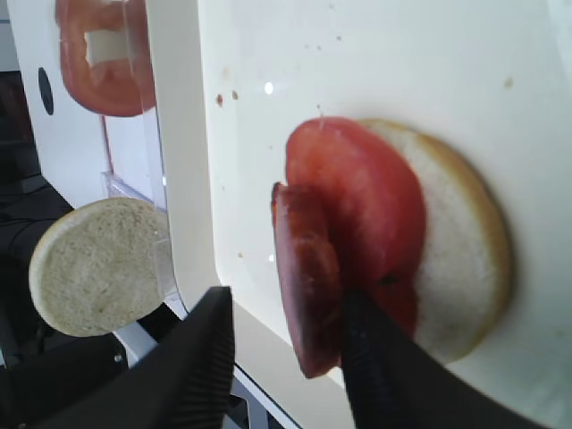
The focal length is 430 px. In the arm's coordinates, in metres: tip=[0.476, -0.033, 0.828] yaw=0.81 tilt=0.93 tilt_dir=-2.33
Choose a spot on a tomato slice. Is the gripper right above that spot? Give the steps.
Tomato slice: at (366, 185)
Where the gripper would land: (309, 311)
Offset right in the image ≈ -0.002 m
Offset up in the image ≈ 0.033 m
Image right, in the arm's axes = (cos(yaw), sin(yaw)) = (cos(0.81), sin(0.81)) = (0.689, 0.724)
Image up, in the arm's axes = (-sin(yaw), cos(yaw)) = (-0.724, 0.689)
Move = offset right × image right + offset up × image up = -0.002 × (0.689, 0.724) + 0.033 × (-0.724, 0.689) = (-0.025, 0.021) m
Target = tip + move = (0.476, -0.033) + (-0.025, 0.021) = (0.451, -0.012) m
Length of the move = √((-0.025)² + 0.021²) = 0.033 m
Lined up (within 0.02 m)? 0.033 ≥ 0.02, so no
